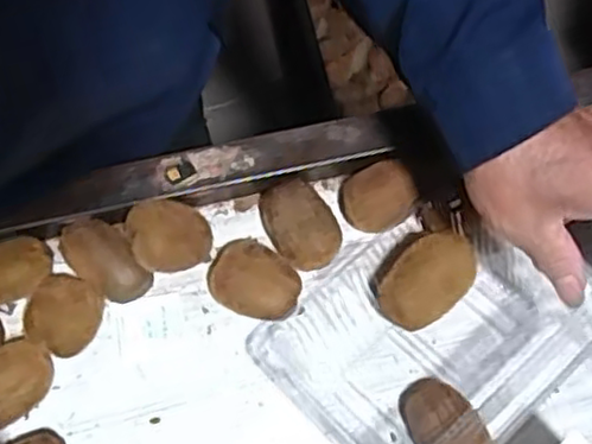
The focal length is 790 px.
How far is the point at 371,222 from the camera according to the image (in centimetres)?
52.0

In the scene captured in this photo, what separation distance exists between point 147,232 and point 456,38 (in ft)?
0.72

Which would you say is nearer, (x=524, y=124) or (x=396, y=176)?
(x=524, y=124)

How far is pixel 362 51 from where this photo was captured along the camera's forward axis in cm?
129.1

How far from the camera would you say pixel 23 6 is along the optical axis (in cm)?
28.1

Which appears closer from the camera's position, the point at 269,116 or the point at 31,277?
the point at 31,277

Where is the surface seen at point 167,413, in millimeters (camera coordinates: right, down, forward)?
(-80, 120, 496)

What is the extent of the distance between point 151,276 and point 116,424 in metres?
0.09

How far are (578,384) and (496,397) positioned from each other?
54 mm

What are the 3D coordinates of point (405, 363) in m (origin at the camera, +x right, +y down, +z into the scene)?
(0.070, 0.091, 0.507)

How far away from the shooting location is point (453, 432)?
46.1 cm

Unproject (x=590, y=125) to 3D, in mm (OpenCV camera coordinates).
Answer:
(147, -48, 392)

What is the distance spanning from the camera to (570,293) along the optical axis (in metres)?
0.43

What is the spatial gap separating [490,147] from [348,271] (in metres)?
0.16

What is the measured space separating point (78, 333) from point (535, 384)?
290 millimetres

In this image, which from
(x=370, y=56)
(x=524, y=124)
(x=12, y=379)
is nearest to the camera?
(x=524, y=124)

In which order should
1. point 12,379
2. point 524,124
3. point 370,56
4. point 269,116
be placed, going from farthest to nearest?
point 269,116 > point 370,56 > point 12,379 > point 524,124

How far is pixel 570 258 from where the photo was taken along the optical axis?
1.367ft

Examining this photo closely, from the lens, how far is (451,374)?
0.51 m

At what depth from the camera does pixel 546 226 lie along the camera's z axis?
399 millimetres

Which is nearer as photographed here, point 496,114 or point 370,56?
point 496,114

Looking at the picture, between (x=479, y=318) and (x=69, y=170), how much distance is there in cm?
28.2

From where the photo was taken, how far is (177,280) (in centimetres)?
52.5
